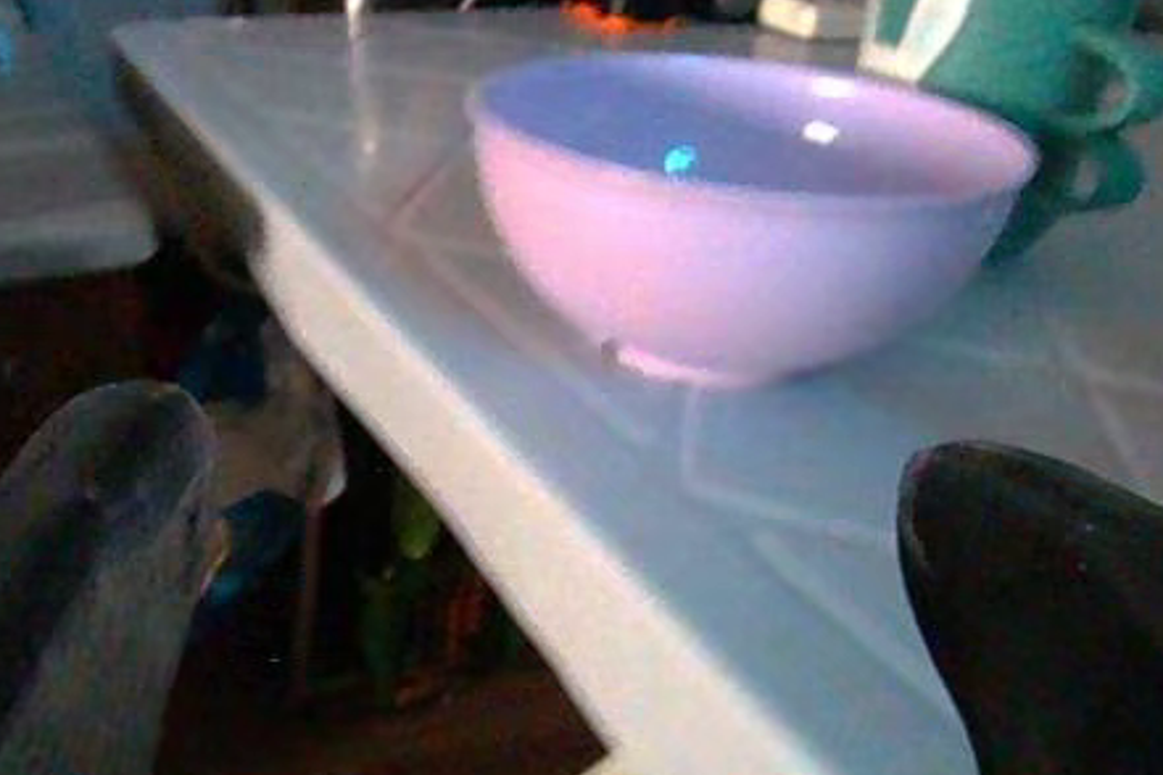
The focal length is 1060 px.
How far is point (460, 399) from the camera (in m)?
0.271
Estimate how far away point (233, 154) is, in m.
0.429
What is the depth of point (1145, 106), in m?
0.299
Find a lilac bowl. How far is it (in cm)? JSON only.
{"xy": [734, 220], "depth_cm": 22.0}
